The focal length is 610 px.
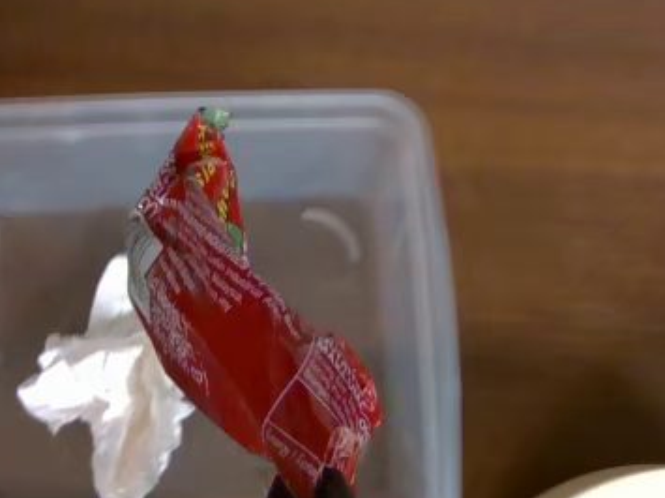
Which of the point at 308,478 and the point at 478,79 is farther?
the point at 478,79

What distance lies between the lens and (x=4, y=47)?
1.175 feet

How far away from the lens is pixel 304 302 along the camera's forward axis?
0.33 metres

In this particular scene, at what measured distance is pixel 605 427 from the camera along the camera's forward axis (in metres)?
0.32

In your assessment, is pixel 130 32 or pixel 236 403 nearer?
pixel 236 403

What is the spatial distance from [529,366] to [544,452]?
0.04m

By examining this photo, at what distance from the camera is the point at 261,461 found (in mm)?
307

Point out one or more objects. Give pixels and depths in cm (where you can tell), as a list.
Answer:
- clear tub (441, 285)
- red-and-silver wrapper (244, 324): 9.4 cm

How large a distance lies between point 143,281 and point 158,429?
0.20m

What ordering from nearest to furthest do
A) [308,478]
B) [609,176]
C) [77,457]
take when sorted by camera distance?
[308,478]
[77,457]
[609,176]

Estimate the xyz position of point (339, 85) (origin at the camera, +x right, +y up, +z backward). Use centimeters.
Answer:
(0.4, 9.4, -35.9)

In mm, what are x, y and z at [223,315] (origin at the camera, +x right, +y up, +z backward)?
(-17, -11, -95)

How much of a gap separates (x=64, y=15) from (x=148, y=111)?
148 mm

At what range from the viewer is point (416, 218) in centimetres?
24.9

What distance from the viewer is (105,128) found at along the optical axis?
26.9 centimetres

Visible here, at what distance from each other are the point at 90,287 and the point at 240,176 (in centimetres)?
10.1

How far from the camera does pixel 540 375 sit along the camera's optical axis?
323mm

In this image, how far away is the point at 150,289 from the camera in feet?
0.33
